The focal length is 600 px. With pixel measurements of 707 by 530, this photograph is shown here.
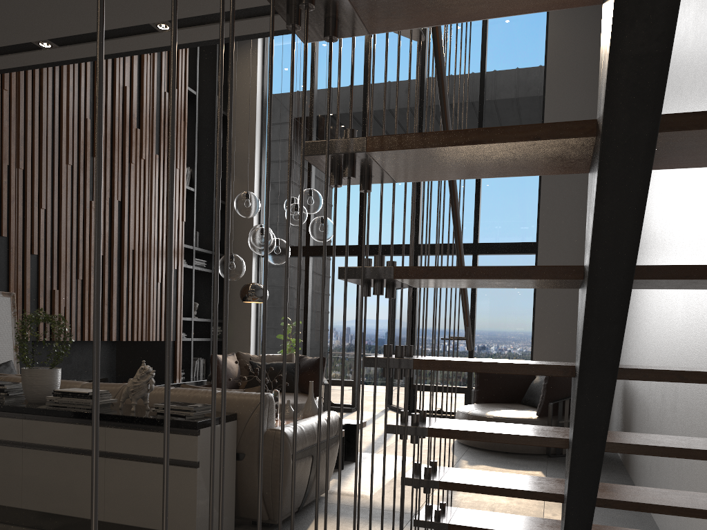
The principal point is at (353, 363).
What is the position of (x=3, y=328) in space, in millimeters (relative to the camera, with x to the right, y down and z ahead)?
(-3183, -314, 5501)

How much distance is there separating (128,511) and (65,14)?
8.15ft

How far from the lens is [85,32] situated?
10.0 feet

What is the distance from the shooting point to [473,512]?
2521 mm

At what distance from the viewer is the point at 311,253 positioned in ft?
30.6

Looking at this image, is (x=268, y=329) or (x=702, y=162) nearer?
(x=702, y=162)

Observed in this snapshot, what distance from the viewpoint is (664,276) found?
1.23 metres

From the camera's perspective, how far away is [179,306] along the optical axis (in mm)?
8119

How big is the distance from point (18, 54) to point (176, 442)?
2313 millimetres

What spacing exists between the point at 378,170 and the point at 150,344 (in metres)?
7.09

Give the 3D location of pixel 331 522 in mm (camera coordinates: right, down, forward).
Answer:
(-135, 987, 3741)

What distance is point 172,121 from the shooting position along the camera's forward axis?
2.21 ft

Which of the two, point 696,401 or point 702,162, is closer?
point 702,162

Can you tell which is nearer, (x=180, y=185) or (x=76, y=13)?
(x=76, y=13)

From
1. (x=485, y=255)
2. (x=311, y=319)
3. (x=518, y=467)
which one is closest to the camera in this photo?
(x=518, y=467)

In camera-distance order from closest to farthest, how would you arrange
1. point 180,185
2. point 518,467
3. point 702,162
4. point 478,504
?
point 702,162
point 478,504
point 518,467
point 180,185

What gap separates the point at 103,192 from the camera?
672cm

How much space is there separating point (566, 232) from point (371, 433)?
375 cm

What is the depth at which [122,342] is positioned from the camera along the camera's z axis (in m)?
7.70

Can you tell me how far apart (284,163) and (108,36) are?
6.61 meters

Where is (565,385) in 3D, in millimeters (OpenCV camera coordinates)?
(2155, 224, 6133)

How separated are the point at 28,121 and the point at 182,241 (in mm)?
2629

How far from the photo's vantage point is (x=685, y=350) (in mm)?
3304
